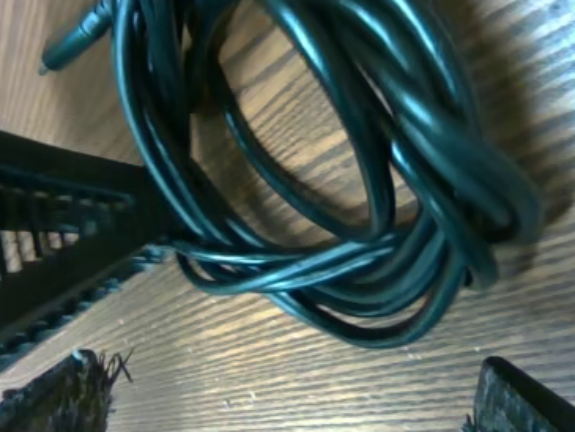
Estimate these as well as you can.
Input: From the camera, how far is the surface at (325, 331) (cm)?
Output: Looks like 14.2 centimetres.
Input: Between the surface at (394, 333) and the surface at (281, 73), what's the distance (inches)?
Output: Best guess: 3.0 inches.
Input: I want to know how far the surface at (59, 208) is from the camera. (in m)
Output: About 0.146 metres from the camera.
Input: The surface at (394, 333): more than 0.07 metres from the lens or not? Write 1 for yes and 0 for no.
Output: 1
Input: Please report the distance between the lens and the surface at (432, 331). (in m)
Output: Looks like 0.128 metres.
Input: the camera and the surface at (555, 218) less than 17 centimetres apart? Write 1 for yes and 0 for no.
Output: 1
